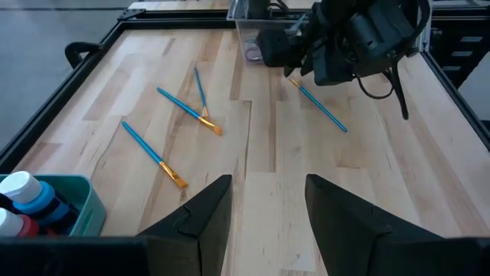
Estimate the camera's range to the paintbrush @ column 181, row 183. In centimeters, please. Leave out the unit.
35.2

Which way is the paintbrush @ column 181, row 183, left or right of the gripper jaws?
left

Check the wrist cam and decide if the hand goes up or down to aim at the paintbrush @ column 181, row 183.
down

